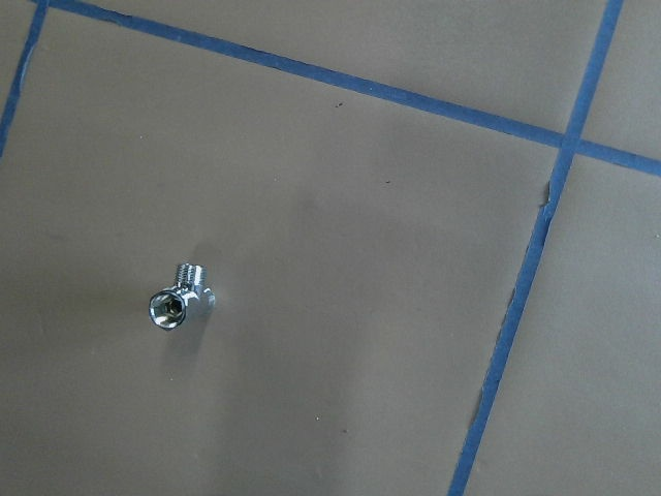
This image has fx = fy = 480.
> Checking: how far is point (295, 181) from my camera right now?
34.2 centimetres
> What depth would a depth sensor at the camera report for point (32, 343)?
35.9 centimetres
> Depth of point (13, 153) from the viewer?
36.2 centimetres
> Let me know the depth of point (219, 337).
34.7 centimetres
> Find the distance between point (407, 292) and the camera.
33.5 centimetres
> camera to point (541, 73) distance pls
32.7 centimetres
